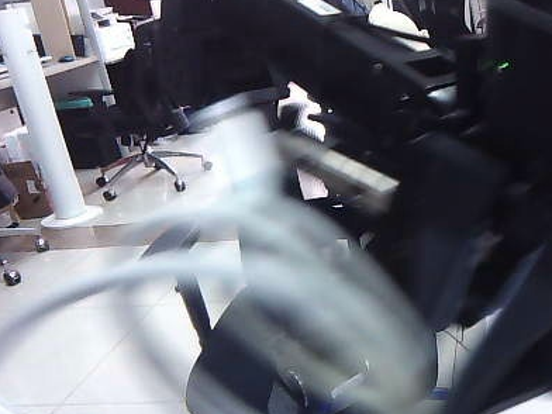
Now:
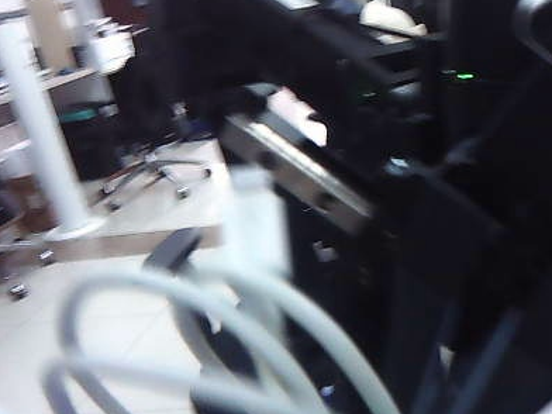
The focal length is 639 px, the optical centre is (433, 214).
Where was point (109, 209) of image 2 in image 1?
[105, 198]
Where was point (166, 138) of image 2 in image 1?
[166, 130]
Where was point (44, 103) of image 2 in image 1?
[43, 90]
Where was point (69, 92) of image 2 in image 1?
[68, 79]
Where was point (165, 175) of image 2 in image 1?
[164, 166]
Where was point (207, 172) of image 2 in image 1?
[208, 165]
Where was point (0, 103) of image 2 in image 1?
[0, 88]
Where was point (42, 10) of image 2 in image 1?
out of view
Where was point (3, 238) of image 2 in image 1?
out of view
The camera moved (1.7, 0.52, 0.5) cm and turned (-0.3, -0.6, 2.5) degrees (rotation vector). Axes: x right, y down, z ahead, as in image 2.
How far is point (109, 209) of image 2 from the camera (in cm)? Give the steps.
In image 1: (105, 198)
Lens distortion: small
Without the rotation = (105, 198) rotated by (0.3, 0.6, -2.5) degrees = (113, 209)
Shift in x = 113 − 109 = 4 px, too small to triangulate
Depth by eye ≈ 374.5 cm
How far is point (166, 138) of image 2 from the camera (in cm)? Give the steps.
In image 1: (166, 130)
Lens distortion: small
Without the rotation = (166, 130) rotated by (0.3, 0.6, -2.5) degrees = (170, 139)
Shift in x = 170 − 166 = 4 px, too small to triangulate
Depth by eye ≈ 395.6 cm
